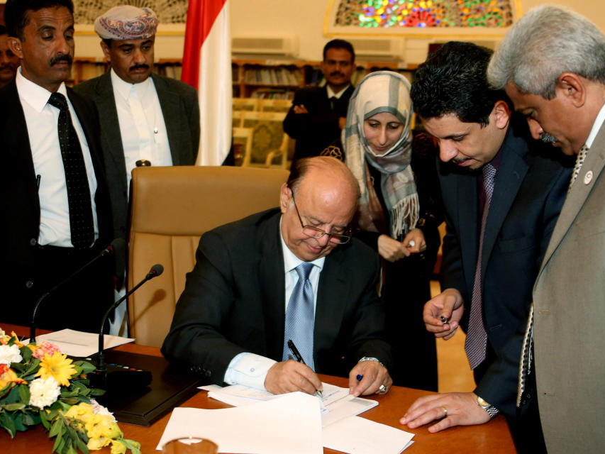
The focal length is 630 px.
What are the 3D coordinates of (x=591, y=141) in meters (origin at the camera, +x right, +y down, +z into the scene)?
(0.61, -0.18, 1.32)

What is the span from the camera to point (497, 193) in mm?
1738

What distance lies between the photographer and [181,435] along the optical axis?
131 centimetres

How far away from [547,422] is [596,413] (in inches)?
4.5

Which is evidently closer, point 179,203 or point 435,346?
point 179,203

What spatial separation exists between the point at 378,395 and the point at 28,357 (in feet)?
2.72

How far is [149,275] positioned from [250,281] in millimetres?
331

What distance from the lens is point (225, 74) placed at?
365 centimetres

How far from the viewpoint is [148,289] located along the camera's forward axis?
7.23ft

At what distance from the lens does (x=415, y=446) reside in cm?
132

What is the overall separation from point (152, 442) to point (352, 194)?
901 millimetres

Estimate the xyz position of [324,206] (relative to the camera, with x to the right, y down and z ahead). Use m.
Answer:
(0.06, -0.06, 1.82)

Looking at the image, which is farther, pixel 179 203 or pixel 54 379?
pixel 179 203

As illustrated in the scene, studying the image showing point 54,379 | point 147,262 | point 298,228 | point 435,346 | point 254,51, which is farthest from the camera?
point 254,51

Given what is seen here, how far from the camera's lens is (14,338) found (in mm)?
1312

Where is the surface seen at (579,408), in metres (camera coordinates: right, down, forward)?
(0.59, 0.39, 1.33)

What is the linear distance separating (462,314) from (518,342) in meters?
0.43

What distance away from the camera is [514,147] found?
1.74 meters

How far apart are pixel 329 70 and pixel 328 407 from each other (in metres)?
3.51

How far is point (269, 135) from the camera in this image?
734 centimetres

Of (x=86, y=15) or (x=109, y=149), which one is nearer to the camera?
(x=109, y=149)

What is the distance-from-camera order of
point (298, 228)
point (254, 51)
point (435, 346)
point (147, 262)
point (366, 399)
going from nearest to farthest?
point (366, 399)
point (298, 228)
point (147, 262)
point (435, 346)
point (254, 51)

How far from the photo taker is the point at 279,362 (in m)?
1.56
